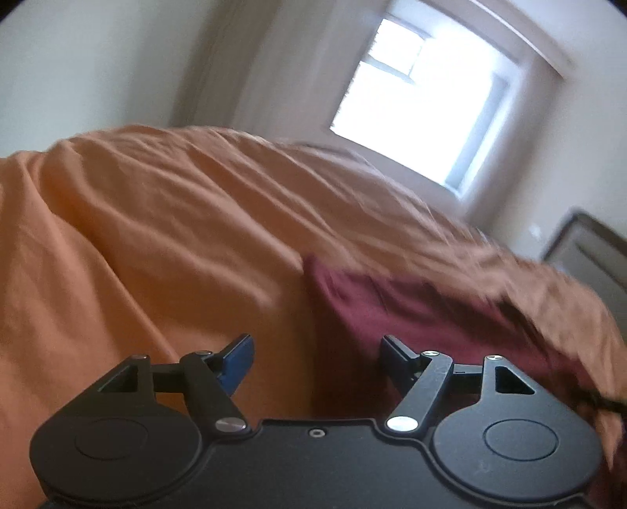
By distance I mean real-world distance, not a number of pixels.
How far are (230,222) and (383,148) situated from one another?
2905 millimetres

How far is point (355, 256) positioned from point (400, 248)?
0.314 ft

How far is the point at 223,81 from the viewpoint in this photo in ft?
6.826

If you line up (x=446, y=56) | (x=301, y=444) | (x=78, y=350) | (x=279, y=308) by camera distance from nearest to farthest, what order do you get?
1. (x=301, y=444)
2. (x=78, y=350)
3. (x=279, y=308)
4. (x=446, y=56)

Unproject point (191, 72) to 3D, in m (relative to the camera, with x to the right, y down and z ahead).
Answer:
(-1.123, -1.727, 1.995)

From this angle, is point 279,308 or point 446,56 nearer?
point 279,308

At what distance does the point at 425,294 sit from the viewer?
0.318 meters

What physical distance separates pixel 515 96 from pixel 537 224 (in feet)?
4.057

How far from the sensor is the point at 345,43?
2.005m

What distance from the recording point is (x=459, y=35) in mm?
1986

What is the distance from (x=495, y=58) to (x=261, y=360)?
11.181 feet

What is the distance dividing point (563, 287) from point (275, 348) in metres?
1.000

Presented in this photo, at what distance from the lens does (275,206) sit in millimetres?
329

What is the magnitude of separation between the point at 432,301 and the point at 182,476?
316 millimetres

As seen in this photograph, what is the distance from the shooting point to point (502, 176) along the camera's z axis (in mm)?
2337

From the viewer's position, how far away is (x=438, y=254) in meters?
0.477

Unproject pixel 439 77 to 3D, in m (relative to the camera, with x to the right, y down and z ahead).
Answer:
(1.284, -2.009, 2.440)

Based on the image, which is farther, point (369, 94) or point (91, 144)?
point (369, 94)

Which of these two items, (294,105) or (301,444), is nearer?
(301,444)

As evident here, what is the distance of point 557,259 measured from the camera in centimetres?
148.4

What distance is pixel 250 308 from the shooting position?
19.9 centimetres

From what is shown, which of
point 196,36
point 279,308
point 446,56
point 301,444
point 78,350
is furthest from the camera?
point 446,56

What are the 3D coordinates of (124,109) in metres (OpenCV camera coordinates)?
(-1.343, -1.093, 1.485)
